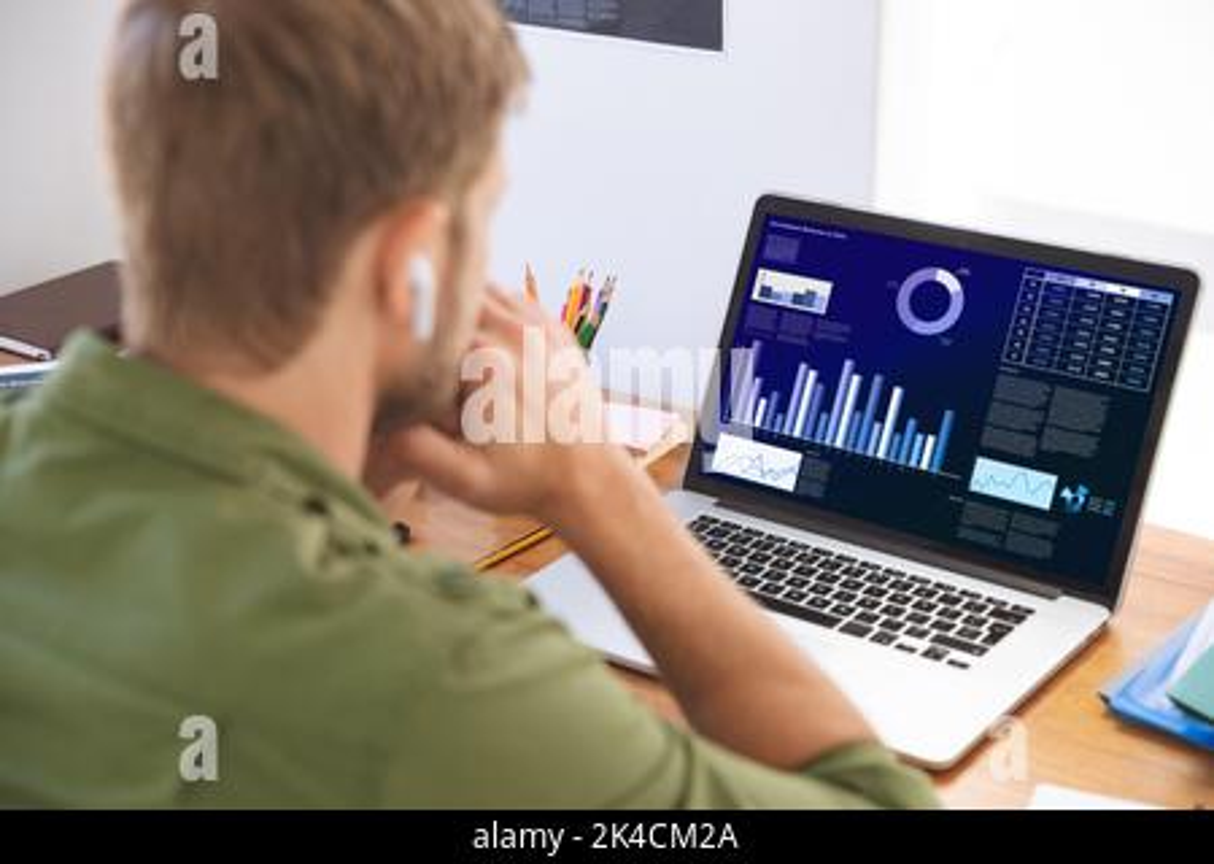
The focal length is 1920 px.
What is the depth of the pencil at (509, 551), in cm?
171.5
